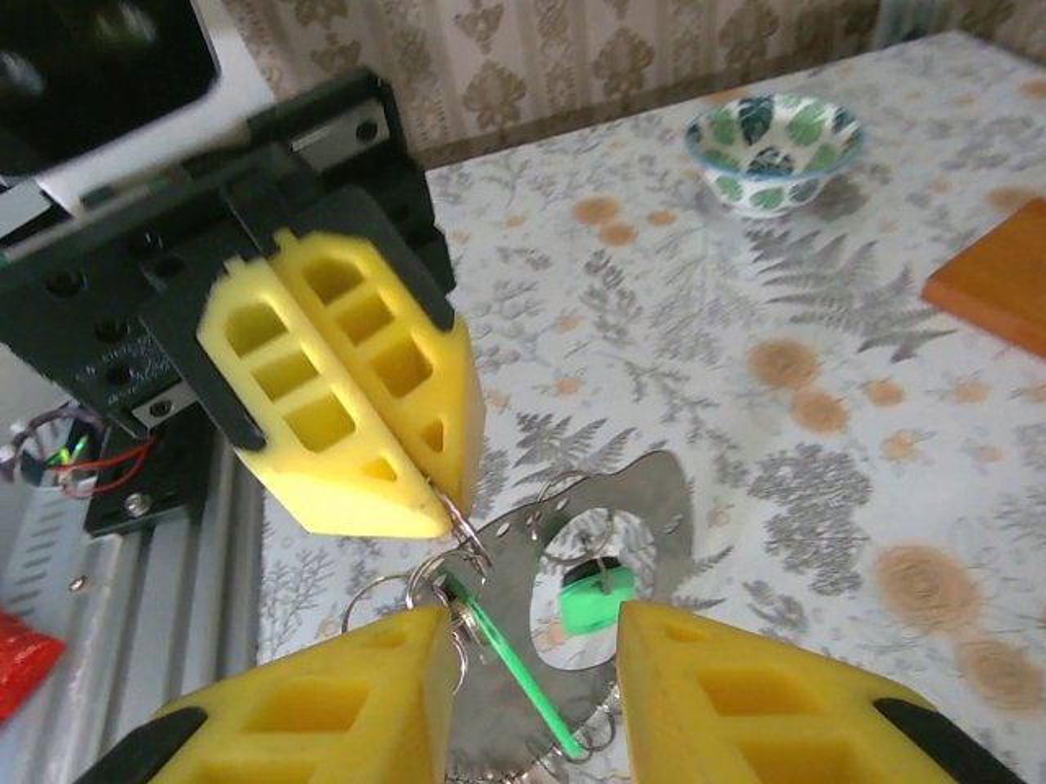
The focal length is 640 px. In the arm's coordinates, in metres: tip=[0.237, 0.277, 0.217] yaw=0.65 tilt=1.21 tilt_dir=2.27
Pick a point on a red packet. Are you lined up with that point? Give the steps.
Red packet: at (30, 652)
Where the gripper would land if lowered straight down: below the picture
Gap right in the picture ~ -0.277 m
Gap up in the picture ~ 0.089 m
Picture right, in the arm's axes = (cos(yaw), sin(yaw)) = (cos(0.65), sin(0.65)) = (0.796, 0.605)
Picture up, in the arm's axes = (-sin(yaw), cos(yaw)) = (-0.605, 0.796)
Move = gap right * picture right + gap up * picture up = -0.277 * (0.796, 0.605) + 0.089 * (-0.605, 0.796) = (-0.274, -0.097) m
Target = tip + move = (0.237, 0.277) + (-0.274, -0.097) = (-0.037, 0.180) m
Length of the move = sqrt((-0.274)**2 + (-0.097)**2) = 0.291 m
Lined up (within 0.02 m)? 0.291 >= 0.02, so no
